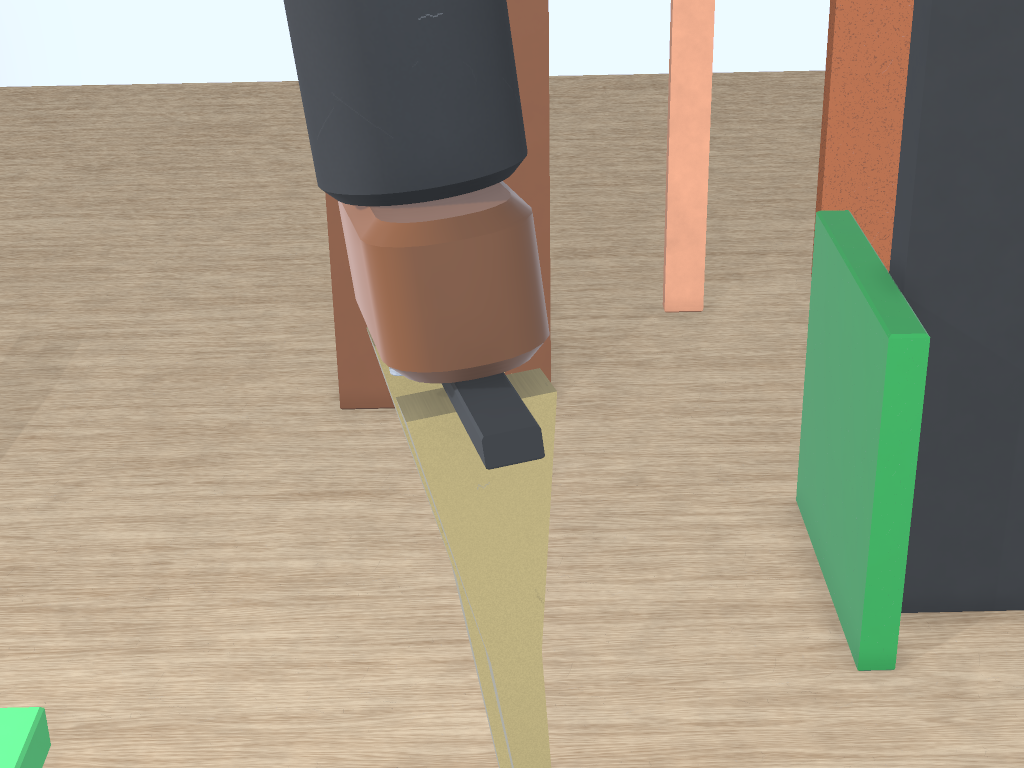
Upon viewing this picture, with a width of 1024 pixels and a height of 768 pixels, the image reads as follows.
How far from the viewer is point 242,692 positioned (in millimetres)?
2147

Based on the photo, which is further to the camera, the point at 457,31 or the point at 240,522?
the point at 240,522

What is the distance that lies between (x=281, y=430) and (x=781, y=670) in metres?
1.087

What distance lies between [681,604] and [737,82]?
3009 millimetres

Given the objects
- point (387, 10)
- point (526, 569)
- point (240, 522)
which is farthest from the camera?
point (240, 522)

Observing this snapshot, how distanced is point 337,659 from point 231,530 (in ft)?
1.356

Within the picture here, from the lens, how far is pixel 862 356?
82.42 inches

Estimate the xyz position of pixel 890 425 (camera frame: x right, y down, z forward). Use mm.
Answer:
(479, 53, 2003)

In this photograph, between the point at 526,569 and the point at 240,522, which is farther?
the point at 240,522

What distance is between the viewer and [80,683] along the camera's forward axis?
217.1 centimetres

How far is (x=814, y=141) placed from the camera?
14.489 feet

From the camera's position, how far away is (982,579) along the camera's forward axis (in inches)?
89.26

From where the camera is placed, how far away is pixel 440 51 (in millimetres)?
283

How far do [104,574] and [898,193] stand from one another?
51.30 inches

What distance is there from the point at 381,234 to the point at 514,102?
39 millimetres

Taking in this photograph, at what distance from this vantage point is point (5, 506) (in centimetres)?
262.0

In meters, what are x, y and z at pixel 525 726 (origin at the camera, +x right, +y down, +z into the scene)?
(0.003, 0.070, 0.325)

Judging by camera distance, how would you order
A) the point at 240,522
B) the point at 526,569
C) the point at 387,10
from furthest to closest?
the point at 240,522, the point at 526,569, the point at 387,10

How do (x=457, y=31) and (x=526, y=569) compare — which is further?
(x=526, y=569)

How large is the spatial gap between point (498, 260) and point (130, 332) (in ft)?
10.156

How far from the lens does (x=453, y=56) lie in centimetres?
28.4

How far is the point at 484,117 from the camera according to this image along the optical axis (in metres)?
0.290

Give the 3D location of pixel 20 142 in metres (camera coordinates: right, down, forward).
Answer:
(-1.409, -0.692, 4.532)
